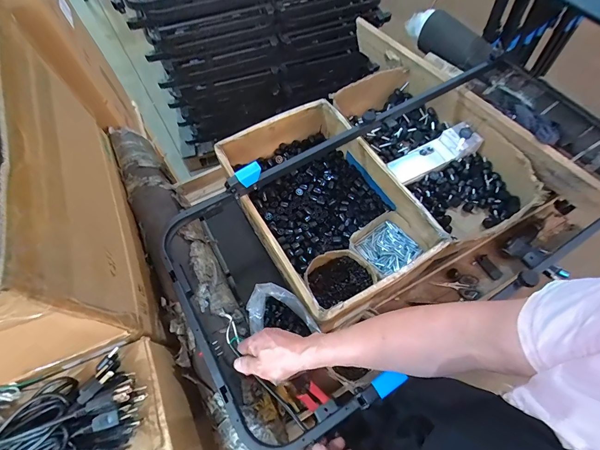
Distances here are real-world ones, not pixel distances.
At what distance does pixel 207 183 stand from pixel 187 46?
2.474ft

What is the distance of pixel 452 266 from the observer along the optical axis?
0.892m

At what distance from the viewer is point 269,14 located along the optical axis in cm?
134.3

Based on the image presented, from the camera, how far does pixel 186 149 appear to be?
1.815 meters

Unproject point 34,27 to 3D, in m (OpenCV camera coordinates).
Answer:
(-0.501, -0.374, 0.607)

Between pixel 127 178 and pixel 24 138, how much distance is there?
0.338 metres

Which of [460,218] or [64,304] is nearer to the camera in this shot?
[64,304]

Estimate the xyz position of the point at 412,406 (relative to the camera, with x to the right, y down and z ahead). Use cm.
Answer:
(19.5, 31.5, 55.7)

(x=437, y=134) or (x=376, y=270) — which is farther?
(x=437, y=134)

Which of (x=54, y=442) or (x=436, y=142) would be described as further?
(x=436, y=142)

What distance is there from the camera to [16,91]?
46.4 centimetres

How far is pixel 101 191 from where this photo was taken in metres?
0.603

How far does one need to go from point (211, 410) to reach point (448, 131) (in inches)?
35.27

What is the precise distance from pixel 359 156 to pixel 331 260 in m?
0.295

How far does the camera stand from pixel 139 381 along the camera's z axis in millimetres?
514

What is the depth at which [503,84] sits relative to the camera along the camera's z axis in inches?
35.89

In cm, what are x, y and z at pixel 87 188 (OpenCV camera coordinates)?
(-37.0, -6.3, 56.0)

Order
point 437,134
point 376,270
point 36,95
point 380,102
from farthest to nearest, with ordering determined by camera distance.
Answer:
point 380,102, point 437,134, point 376,270, point 36,95

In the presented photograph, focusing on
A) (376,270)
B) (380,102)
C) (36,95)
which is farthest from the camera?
(380,102)

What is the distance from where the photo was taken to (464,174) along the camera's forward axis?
929 mm

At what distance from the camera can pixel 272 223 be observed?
86.7cm

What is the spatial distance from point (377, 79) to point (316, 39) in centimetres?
149.3

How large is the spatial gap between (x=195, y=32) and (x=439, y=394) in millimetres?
1519
